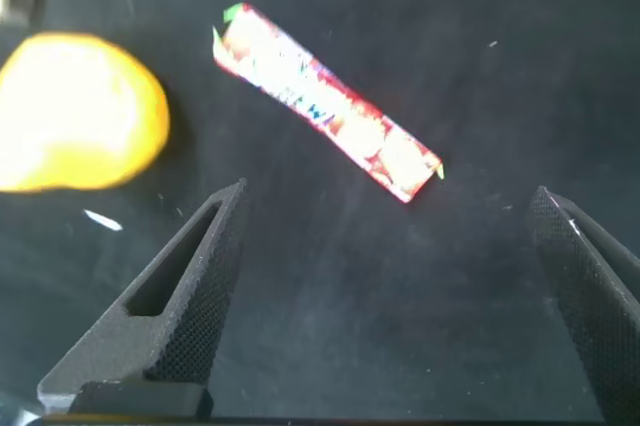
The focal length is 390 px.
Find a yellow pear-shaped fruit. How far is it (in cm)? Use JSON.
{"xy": [70, 113], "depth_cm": 16.4}
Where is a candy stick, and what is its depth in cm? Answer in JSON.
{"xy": [326, 103], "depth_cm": 19.2}
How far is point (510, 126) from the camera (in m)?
0.20
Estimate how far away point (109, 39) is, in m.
0.20
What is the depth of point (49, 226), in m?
0.25
